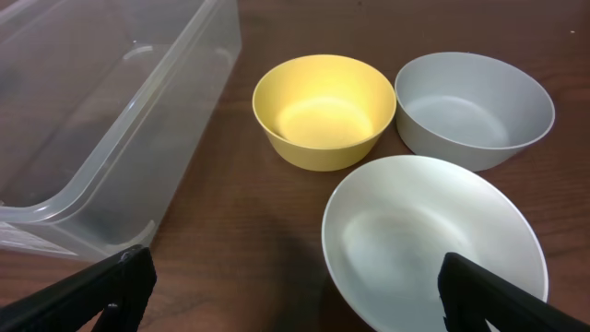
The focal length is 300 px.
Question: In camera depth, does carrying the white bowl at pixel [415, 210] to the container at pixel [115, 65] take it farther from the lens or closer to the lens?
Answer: farther

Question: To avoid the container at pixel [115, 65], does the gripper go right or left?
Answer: right

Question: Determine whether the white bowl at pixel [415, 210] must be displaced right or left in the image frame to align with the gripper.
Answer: left

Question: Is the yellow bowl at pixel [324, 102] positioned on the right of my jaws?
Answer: yes

